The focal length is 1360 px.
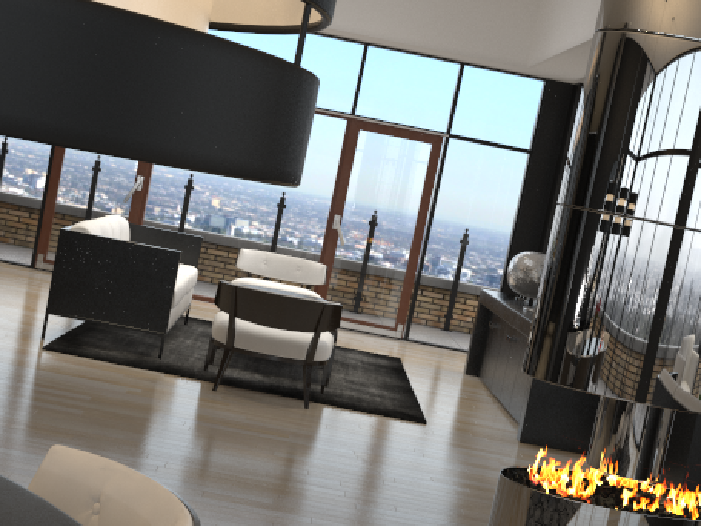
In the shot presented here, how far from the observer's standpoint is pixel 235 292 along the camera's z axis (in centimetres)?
827

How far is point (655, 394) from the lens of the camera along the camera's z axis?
4.48 m

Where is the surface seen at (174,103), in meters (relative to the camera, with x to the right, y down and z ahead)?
(-0.08, -0.07, 0.64)

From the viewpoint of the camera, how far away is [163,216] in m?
14.9

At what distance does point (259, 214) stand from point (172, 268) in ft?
19.9

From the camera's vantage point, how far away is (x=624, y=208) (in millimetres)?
4463

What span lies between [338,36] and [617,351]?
29.3 feet

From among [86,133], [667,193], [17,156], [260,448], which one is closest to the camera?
[86,133]

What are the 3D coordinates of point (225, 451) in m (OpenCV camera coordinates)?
(-0.62, 0.93, 6.66)

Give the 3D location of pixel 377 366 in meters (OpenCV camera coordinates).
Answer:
(0.21, 0.83, 10.80)

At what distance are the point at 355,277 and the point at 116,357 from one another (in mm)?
4750

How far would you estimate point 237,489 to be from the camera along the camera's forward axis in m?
5.93

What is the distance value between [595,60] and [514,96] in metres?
8.67

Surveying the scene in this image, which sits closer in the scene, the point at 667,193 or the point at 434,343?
the point at 667,193

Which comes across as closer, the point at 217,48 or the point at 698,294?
the point at 217,48

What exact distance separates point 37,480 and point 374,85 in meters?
10.7

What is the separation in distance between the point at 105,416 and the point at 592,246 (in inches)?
130

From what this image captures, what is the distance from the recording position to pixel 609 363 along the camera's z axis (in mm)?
4478

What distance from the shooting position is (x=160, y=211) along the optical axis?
14.9 meters

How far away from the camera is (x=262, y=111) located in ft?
2.28

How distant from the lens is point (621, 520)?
4.51 meters

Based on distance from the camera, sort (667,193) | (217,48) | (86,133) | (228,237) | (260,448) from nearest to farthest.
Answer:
1. (86,133)
2. (217,48)
3. (667,193)
4. (260,448)
5. (228,237)
